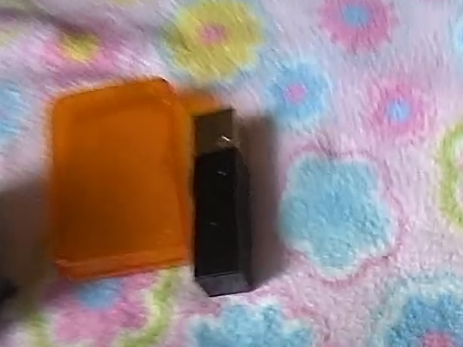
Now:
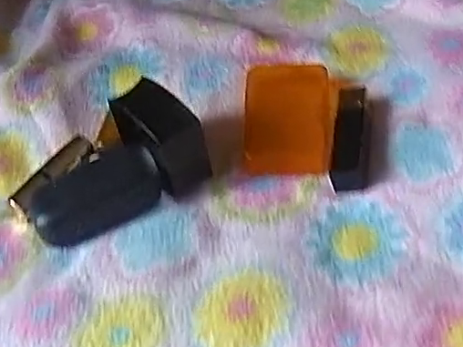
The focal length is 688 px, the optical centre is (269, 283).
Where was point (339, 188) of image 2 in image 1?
[212, 291]
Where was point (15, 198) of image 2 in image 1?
out of view
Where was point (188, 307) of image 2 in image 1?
out of view
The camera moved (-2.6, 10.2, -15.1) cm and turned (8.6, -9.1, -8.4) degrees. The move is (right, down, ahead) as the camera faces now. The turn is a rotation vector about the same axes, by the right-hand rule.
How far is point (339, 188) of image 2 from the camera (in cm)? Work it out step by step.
Same point in image 1: (212, 291)
Lens distortion: small
Without the rotation = (212, 291) rotated by (-8.6, 9.1, 8.4) degrees = (313, 395)
Disparity in y = 395 − 188 = 207 px
Pixels from centre = 395 − 283 = 112 px
Depth = (focal length × move down − pixels from centre × move ahead) / disparity = (688 × 10.2 − 112 × (-15.1)) / 207 = (7017.6 − (-1691.2)) / 207 = 8708.8 / 207 = 42.1 cm
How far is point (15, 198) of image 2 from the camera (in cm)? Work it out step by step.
Same point in image 1: out of view, so can't triangulate
Estimated depth ≈ 43.0 cm
